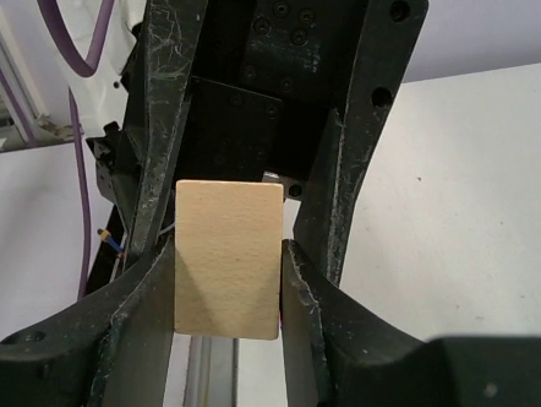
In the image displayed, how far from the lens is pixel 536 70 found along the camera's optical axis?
2.412 feet

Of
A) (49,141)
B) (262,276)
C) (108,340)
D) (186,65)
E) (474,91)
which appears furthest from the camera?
(49,141)

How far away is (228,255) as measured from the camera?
0.438 ft

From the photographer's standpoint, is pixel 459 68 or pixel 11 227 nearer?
pixel 11 227

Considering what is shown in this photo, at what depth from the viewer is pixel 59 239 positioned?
571mm

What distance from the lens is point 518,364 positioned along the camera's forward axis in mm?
34

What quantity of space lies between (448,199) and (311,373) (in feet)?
1.623

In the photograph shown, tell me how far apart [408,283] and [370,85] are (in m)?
0.310

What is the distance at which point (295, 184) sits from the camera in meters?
0.211

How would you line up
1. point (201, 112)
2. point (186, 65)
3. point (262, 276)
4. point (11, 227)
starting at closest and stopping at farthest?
point (262, 276)
point (186, 65)
point (201, 112)
point (11, 227)

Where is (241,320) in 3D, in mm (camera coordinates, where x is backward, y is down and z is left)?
(-135, 33, 8)

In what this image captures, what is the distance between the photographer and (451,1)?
0.724 metres

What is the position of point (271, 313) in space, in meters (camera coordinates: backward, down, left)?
(-0.135, 0.031, 0.000)

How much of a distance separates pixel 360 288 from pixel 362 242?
0.063 metres

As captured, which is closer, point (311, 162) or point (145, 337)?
point (145, 337)

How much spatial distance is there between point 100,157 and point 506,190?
1.387ft

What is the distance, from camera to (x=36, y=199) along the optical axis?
2.138 feet

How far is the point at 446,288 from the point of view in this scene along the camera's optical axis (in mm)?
434

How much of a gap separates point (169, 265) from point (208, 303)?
0.66 inches

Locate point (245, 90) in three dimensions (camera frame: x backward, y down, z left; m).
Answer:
(-0.187, -0.044, 0.010)

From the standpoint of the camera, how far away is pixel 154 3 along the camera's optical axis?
0.157 meters

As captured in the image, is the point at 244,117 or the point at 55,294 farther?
the point at 55,294

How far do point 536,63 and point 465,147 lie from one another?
1.019 feet
